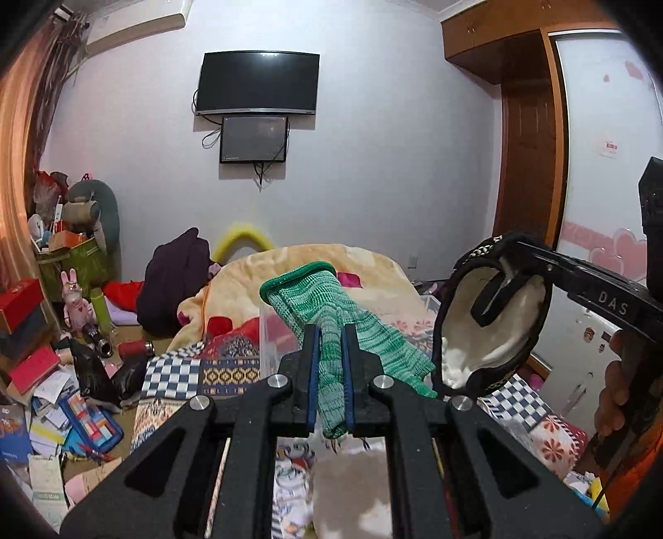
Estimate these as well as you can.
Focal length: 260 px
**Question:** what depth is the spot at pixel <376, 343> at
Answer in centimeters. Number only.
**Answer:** 13.5

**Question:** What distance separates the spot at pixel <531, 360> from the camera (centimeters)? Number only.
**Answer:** 106.5

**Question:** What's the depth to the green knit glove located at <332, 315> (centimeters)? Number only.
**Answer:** 13.8

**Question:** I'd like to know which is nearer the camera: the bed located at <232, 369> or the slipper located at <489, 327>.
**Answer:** slipper

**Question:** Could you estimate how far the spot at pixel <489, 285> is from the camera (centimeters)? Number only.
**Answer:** 16.3

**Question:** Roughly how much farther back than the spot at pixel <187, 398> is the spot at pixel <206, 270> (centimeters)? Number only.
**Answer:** 60.4

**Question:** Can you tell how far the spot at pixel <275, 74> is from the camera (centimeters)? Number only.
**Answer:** 117.1

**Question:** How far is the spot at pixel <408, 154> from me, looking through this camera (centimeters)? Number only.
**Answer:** 166.3

